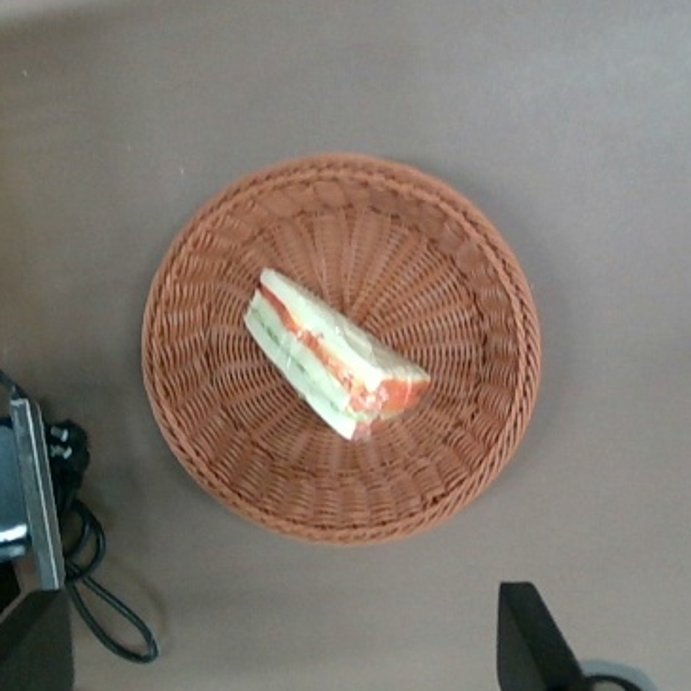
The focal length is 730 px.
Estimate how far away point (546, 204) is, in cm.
56.4
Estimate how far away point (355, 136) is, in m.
0.558
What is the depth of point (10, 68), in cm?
55.6
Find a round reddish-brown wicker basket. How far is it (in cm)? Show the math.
Position in the image: (367, 231)
Endpoints: (144, 349), (539, 349)
Size in pixels = 539 - 144 = 395 px
True size ≈ 29.1 cm
Distance = focal length × true size / size in pixels = 730 × 29.1 / 395 = 53.8 cm
